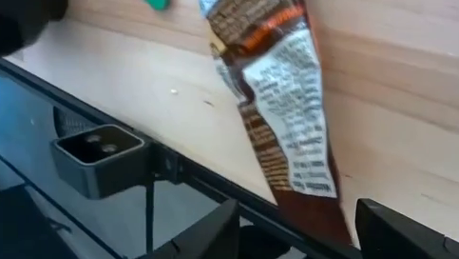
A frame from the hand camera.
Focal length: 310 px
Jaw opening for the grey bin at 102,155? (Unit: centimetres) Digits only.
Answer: 5.8
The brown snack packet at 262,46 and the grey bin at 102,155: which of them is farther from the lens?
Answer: grey bin
